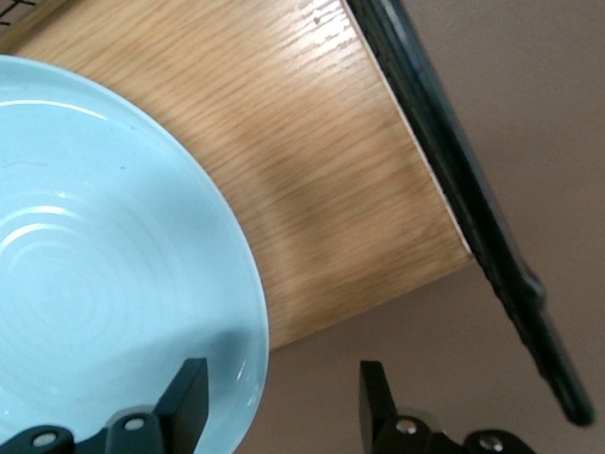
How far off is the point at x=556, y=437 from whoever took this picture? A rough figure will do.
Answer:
about 35 centimeters
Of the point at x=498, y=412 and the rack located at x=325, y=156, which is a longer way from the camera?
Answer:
the point at x=498, y=412
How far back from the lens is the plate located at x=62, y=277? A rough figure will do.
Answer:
about 19 centimeters
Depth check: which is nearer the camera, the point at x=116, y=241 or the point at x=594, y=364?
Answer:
the point at x=116, y=241
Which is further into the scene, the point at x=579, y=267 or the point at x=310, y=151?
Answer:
the point at x=579, y=267
